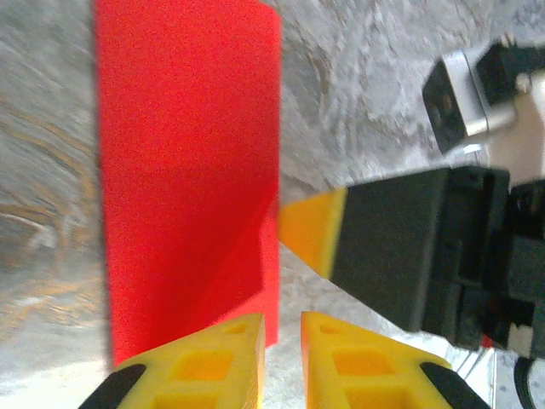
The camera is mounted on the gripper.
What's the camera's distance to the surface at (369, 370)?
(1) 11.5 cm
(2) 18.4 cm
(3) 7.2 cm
3
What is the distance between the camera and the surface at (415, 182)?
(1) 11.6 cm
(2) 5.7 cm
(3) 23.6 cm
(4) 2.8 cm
1
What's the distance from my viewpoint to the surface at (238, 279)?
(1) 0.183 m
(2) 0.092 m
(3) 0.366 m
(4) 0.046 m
1
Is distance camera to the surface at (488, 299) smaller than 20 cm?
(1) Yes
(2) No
1
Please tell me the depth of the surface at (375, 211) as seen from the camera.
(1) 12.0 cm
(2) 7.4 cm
1
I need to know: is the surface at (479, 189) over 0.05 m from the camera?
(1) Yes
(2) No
1
